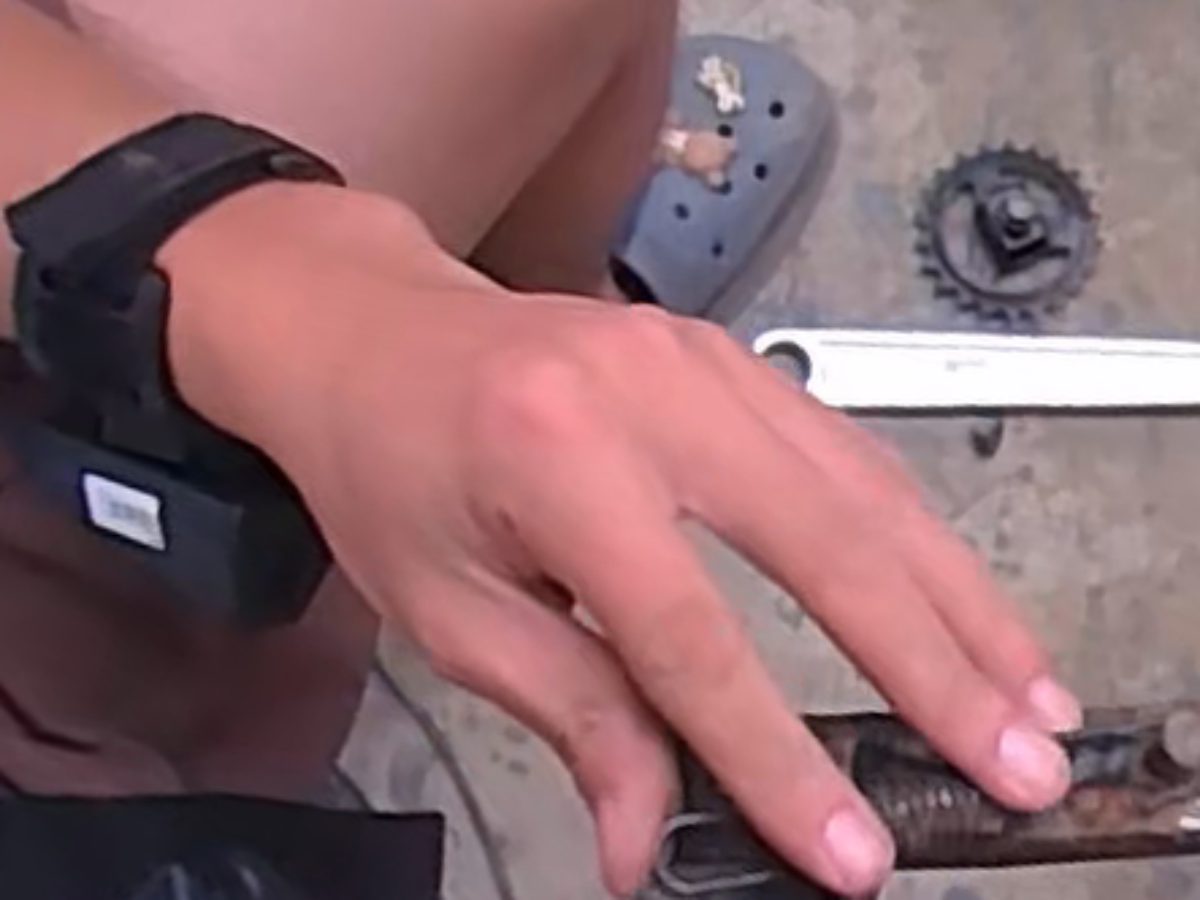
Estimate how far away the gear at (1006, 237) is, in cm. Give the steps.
Endpoints: (915, 238), (1100, 238)
True size ≈ 8.8 cm
Size in the image = 1100 − 915 = 185 px
Focal length ≈ 1810 px
Depth = focal length × true size / size in the image = 1810 × 8.8 / 185 = 86.1 cm
